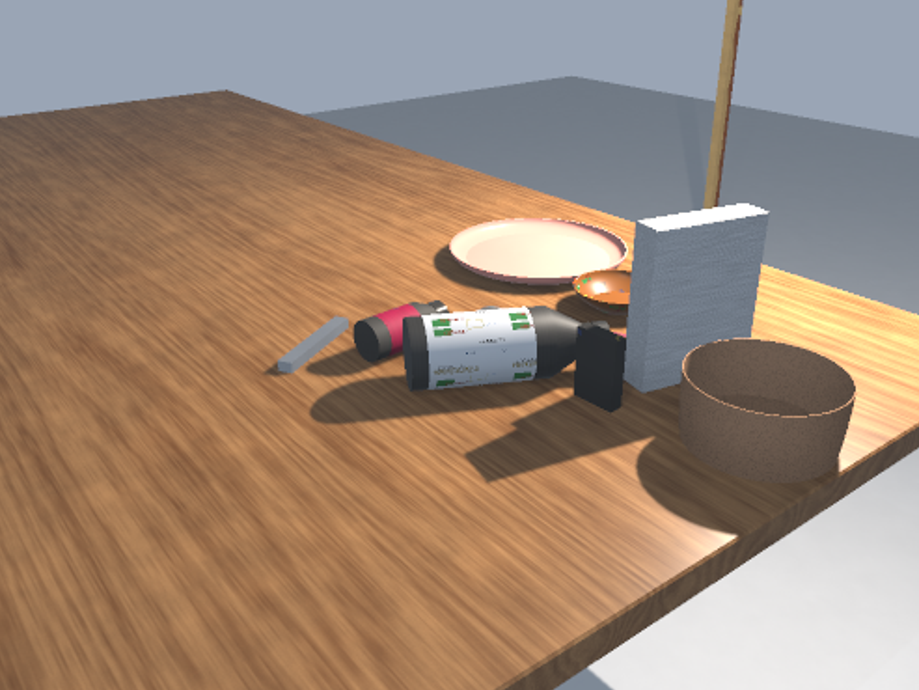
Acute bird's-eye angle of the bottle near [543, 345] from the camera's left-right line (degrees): 11
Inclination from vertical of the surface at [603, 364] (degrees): 0
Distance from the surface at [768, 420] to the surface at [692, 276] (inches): 6.6
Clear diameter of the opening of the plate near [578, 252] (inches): 8.5
